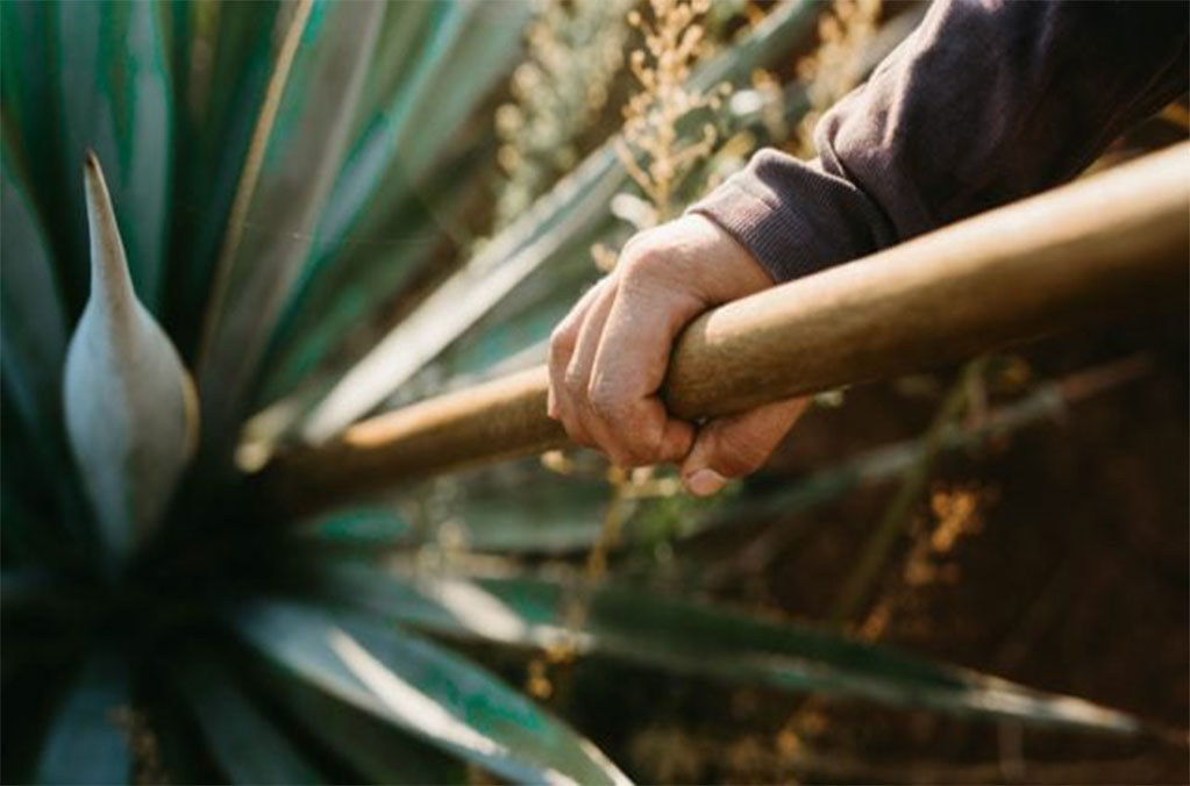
* **nearest to cam (the pointed leaf tip at column 123, row 390|the agave leaf at column 700, row 640):** the pointed leaf tip
* **3D dist the pointed leaf tip at column 123, row 390 to the agave leaf at column 700, row 640:** 0.5 m
